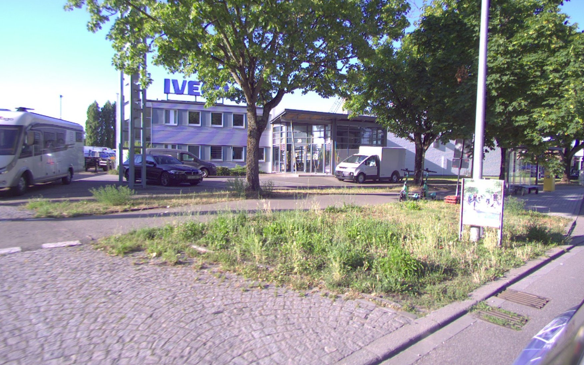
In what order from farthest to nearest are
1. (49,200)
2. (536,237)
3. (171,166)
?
(171,166)
(49,200)
(536,237)

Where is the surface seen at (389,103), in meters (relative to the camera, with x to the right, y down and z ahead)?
(5.70, -4.45, 19.43)

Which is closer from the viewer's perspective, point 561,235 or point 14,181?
point 561,235

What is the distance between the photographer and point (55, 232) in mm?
5555

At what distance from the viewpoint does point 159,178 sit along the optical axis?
15.3 metres

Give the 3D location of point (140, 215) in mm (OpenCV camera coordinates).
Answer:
(-3471, 725, 7434)

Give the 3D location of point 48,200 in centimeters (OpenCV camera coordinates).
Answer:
(-635, 44, 836)

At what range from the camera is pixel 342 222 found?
299 inches

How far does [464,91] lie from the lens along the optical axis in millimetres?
9938

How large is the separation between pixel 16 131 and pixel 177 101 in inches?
695

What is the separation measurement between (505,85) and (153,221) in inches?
420

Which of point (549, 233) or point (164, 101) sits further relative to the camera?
point (164, 101)

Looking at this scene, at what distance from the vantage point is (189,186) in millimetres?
14374

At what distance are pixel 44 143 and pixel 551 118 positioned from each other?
655 inches

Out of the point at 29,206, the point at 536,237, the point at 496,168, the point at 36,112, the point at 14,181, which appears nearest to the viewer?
the point at 536,237

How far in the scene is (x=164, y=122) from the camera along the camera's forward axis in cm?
2700

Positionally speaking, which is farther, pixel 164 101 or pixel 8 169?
pixel 164 101

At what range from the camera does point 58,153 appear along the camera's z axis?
13.1 meters

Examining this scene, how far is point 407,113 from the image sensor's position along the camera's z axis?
18.2 metres

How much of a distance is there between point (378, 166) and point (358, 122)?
5379mm

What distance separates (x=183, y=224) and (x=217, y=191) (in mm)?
5458

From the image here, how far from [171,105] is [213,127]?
3.84 metres

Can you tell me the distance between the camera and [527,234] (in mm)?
7169
